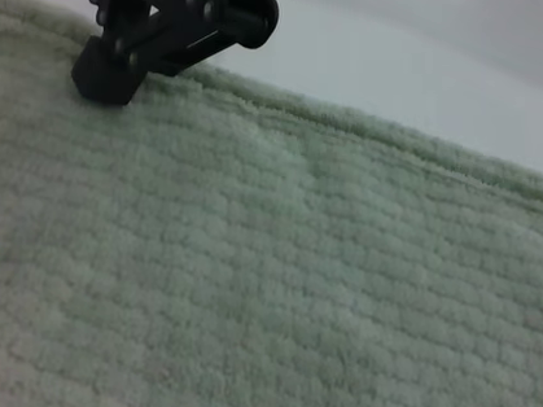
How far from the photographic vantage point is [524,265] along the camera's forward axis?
0.921 feet

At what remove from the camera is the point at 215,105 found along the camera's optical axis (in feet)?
0.959

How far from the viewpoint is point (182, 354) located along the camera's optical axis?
22.5 centimetres

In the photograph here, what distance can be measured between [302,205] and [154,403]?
0.293 ft

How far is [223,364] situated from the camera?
227mm

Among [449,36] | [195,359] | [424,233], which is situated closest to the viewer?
[195,359]

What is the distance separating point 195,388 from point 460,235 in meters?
0.116

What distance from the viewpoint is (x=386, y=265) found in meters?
0.265

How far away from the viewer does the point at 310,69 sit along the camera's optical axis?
335 millimetres

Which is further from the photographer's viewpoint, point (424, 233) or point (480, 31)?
point (480, 31)

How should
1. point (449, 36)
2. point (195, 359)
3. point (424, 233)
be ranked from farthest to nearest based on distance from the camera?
point (449, 36)
point (424, 233)
point (195, 359)

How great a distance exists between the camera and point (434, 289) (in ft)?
0.865

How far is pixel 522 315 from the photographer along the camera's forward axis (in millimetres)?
266

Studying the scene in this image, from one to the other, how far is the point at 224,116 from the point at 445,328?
10.9 centimetres

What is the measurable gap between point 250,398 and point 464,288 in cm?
8.8

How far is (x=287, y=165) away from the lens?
0.928 feet

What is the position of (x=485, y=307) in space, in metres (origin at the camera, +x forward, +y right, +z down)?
(0.264, 0.071, 0.035)

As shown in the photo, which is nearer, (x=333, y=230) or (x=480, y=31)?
(x=333, y=230)

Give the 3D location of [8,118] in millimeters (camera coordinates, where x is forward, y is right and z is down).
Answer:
(264, -88, -28)

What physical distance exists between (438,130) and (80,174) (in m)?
0.152

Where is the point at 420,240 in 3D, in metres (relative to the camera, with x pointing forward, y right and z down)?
(0.277, 0.052, 0.013)

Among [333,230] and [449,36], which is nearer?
[333,230]

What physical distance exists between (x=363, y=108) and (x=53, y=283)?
15.4 centimetres
